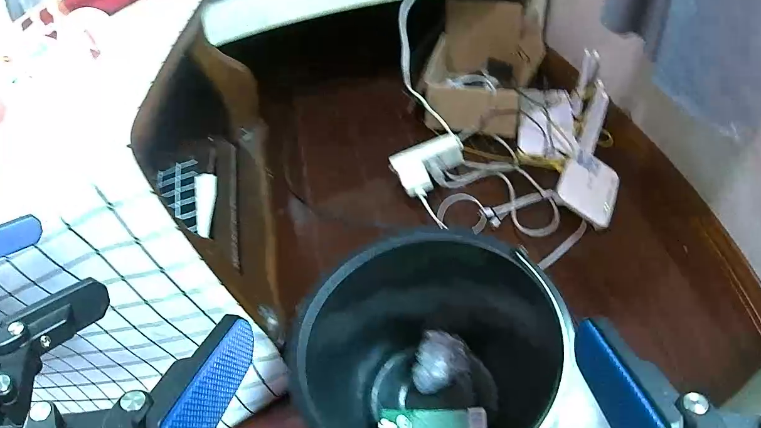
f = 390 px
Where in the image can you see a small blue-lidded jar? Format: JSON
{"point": null}
Tell me if the white power strip would slide into a 2 inches opening without touching the sides. Format: JSON
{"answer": false}
Locate a cardboard box and estimate the distance from the camera (inches). Format: JSON
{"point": [471, 95], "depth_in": 29.6}
Point to a black round trash bin. Format: JSON
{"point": [541, 302]}
Point to the crumpled grey wad. Format: JSON
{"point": [437, 361]}
